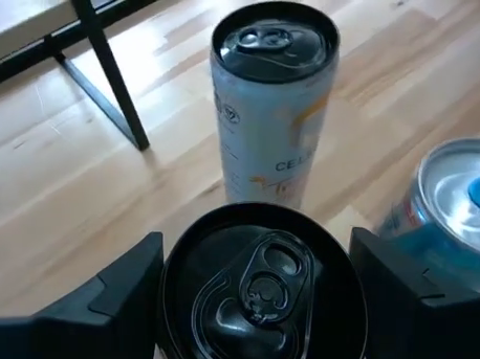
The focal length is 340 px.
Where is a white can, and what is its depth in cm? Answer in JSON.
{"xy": [274, 99], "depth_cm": 14.1}
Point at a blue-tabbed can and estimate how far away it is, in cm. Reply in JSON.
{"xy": [474, 210], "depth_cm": 11.9}
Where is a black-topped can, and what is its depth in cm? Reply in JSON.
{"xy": [263, 288], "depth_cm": 8.8}
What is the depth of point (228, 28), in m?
0.153
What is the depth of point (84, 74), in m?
0.385
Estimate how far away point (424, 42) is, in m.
0.365
